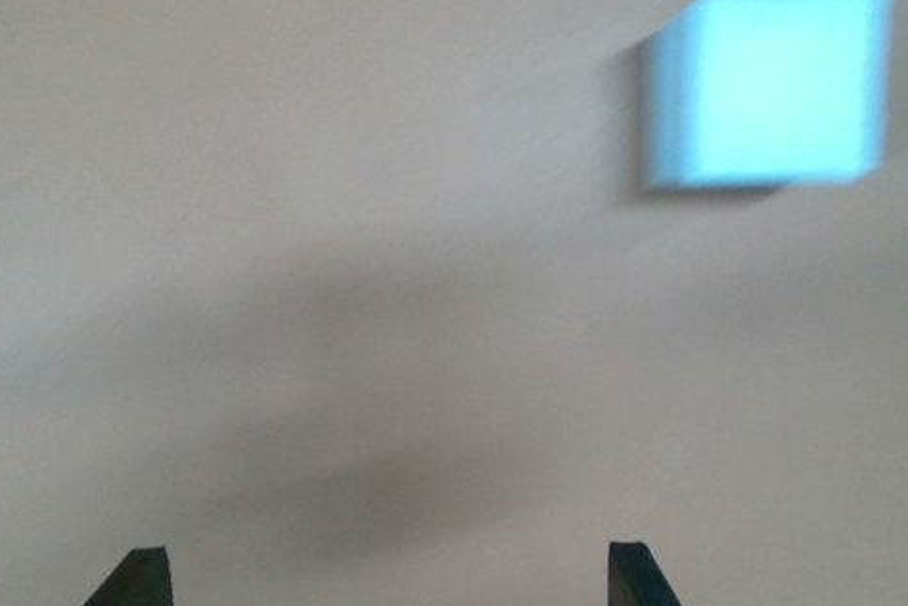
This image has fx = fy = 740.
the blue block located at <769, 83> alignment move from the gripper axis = right: 12.2 centimetres / up: 11.8 centimetres
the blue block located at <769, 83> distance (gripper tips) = 19.5 centimetres
